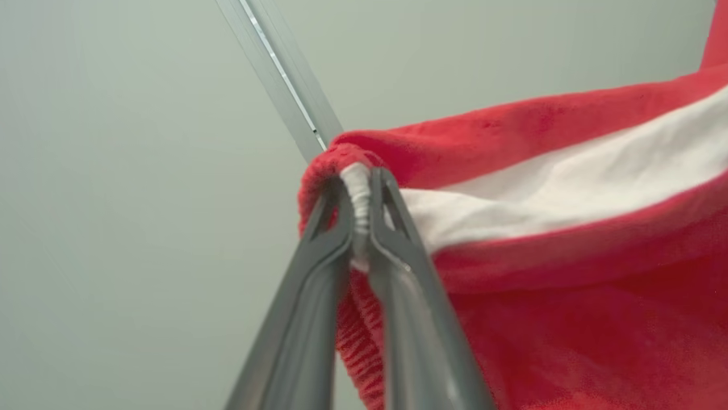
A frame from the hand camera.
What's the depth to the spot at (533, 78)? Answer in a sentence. Relative to the camera, the spot at (533, 78) sits at a depth of 66.3 cm.
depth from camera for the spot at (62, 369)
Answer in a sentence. Seen from the camera, the spot at (62, 369) lies at a depth of 48.7 cm.
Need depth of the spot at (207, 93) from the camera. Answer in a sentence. Along the camera's viewing axis, the spot at (207, 93) is 52.0 cm out.
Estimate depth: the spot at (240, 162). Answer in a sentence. The camera sees the spot at (240, 162) at a depth of 53.8 cm.
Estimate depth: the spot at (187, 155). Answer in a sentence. The estimated depth of the spot at (187, 155) from the camera is 51.8 cm.
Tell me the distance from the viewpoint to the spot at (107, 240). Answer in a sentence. The spot at (107, 240) is at a depth of 49.7 cm.
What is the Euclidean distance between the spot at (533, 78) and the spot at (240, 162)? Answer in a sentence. The real-world distance between the spot at (533, 78) and the spot at (240, 162) is approximately 50.6 cm.
